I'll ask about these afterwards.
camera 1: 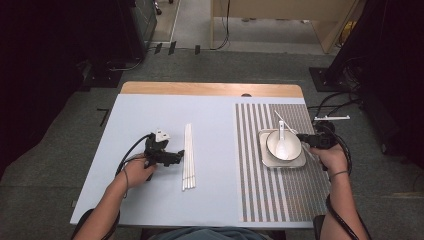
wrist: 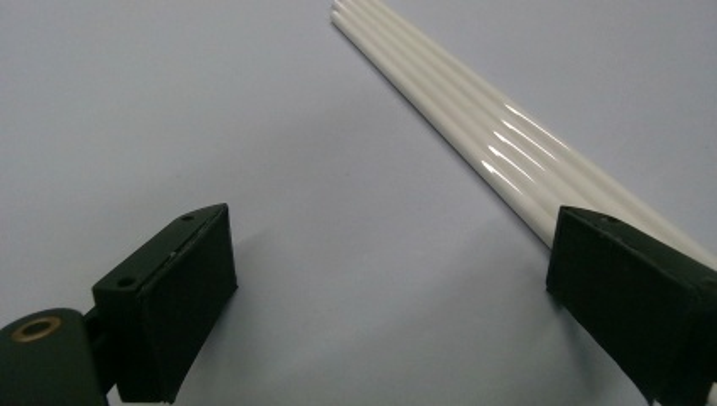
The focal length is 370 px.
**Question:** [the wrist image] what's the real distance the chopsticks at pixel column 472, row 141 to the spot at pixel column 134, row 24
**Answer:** 13.9 cm.

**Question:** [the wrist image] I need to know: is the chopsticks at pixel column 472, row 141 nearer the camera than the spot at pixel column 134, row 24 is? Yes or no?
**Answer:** Yes.

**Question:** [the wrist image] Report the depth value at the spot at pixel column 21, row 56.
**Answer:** 13.5 cm.

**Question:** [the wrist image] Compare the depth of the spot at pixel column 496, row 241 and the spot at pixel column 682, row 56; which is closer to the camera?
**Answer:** The spot at pixel column 496, row 241.

